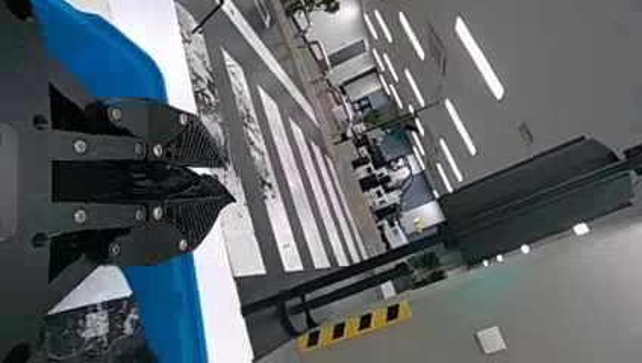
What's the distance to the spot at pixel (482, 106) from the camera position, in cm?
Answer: 496.1
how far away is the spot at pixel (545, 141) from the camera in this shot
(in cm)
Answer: 361.3
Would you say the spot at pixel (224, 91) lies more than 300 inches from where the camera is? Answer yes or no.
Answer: no
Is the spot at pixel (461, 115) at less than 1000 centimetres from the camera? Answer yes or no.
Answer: yes
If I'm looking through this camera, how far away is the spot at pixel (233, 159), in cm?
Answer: 248.5
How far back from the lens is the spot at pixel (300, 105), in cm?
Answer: 628.1
